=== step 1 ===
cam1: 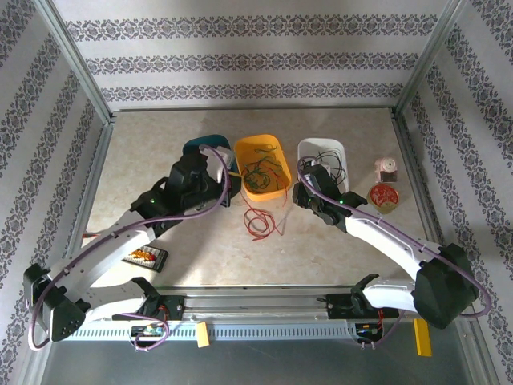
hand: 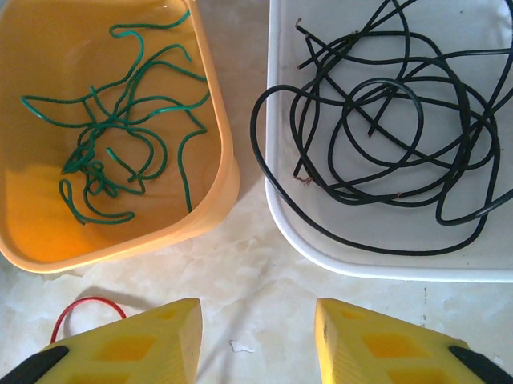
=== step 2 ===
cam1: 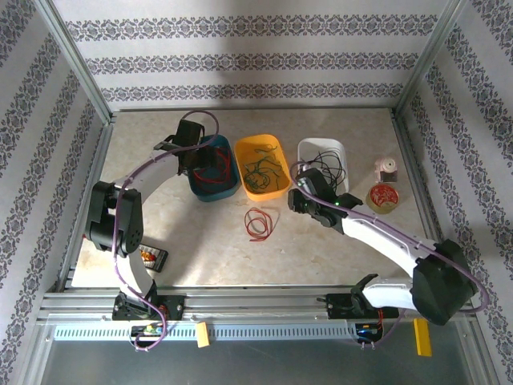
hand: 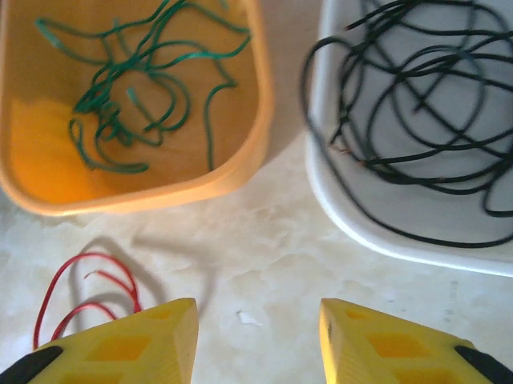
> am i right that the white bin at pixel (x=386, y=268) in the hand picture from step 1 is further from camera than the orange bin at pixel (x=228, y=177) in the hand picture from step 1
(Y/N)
N
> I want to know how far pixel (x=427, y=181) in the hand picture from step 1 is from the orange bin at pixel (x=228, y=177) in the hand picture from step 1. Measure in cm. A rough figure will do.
They're about 13 cm apart.
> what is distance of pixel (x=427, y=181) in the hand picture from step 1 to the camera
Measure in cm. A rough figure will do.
It's roughly 21 cm from the lens.
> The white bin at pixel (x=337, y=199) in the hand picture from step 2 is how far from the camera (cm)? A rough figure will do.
14 cm or so.
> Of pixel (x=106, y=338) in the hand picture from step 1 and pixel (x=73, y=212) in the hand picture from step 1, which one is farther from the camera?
The farther one is pixel (x=73, y=212) in the hand picture from step 1.
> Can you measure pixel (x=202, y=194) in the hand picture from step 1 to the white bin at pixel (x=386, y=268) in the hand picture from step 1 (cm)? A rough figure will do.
Around 14 cm, point to point.
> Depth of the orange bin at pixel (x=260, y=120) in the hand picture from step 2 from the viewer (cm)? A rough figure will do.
The camera is 15 cm from the orange bin at pixel (x=260, y=120) in the hand picture from step 2.
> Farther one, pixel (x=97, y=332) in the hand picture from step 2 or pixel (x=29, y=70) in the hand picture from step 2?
I'd go with pixel (x=29, y=70) in the hand picture from step 2.
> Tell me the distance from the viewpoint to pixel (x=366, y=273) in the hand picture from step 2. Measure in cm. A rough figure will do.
Estimated at 19 cm.
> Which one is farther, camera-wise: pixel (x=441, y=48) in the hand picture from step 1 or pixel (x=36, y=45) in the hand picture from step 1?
Pixel (x=36, y=45) in the hand picture from step 1, it's more distant.
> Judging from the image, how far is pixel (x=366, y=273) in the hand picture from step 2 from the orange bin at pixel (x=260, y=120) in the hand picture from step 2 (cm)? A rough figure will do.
Approximately 11 cm.
